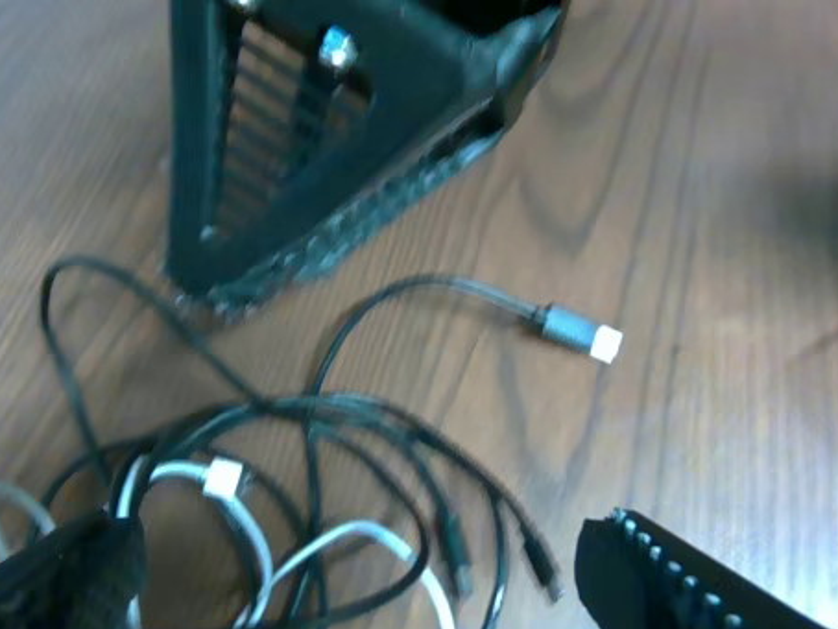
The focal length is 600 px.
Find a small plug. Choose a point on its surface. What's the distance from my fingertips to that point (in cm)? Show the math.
Where the fingertips would meet: pixel (358, 544), depth ≈ 9.5 cm
Small plug: pixel (563, 325), depth ≈ 30.2 cm
Ahead = object depth - fingertip depth = 30.2 - 9.5 = 20.7 cm
Right of the fingertips ≈ 10.1 cm
Down from the fingertips ≈ -3.7 cm
Straight-line distance = √(ahead² + right² + down²) = √(20.7² + 10.1² + (-3.7)²) = 23.3 cm
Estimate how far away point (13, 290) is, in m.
0.36
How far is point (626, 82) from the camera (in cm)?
37.5
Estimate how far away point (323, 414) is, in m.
0.30
